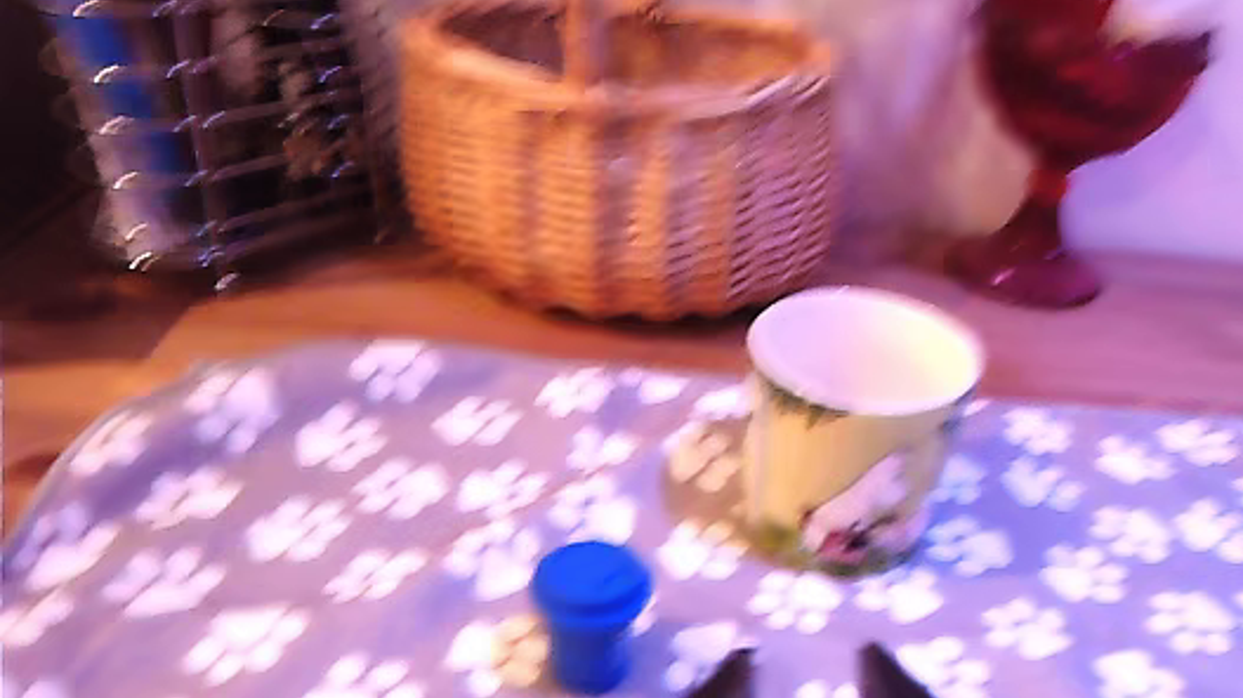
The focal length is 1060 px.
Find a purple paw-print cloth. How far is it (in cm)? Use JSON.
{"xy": [1178, 644], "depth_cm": 37.8}
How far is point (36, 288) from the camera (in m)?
0.498
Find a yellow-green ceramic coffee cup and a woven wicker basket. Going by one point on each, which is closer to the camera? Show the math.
Yellow-green ceramic coffee cup: pixel (859, 427), depth ~ 34.6 cm
Woven wicker basket: pixel (619, 154), depth ~ 46.2 cm
Compare the depths: 34.6 < 46.2
Answer: yellow-green ceramic coffee cup
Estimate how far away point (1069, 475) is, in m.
0.460
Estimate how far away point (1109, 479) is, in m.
0.460
